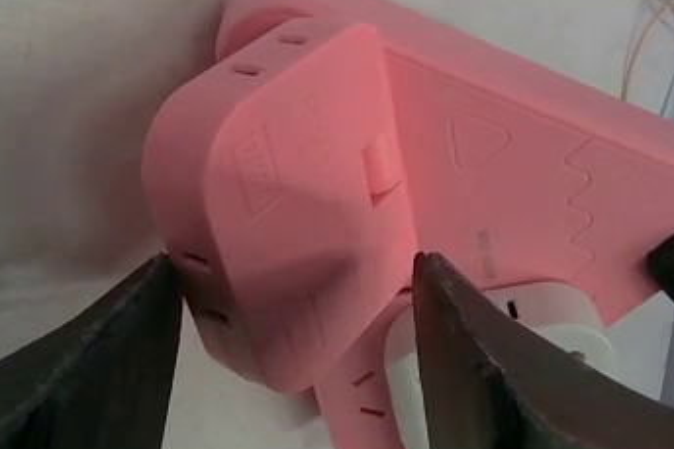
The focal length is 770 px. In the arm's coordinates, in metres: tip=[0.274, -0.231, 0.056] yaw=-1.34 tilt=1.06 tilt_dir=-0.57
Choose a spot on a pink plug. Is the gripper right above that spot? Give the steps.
Pink plug: at (281, 193)
Going straight down, the gripper lands at: (299, 266)
Offset right in the picture ≈ -0.009 m
Offset up in the picture ≈ 0.017 m
Picture right, in the arm's axes = (cos(yaw), sin(yaw)) = (cos(-1.34), sin(-1.34)) = (0.229, -0.973)
Picture up, in the arm's axes = (-sin(yaw), cos(yaw)) = (0.973, 0.229)
Move = offset right × picture right + offset up × picture up = -0.009 × (0.229, -0.973) + 0.017 × (0.973, 0.229) = (0.014, 0.013) m
Target = tip + move = (0.274, -0.231) + (0.014, 0.013) = (0.288, -0.218) m
Length of the move = √(0.014² + 0.013²) = 0.019 m
Lined up (within 0.02 m)? 0.019 < 0.02, so yes
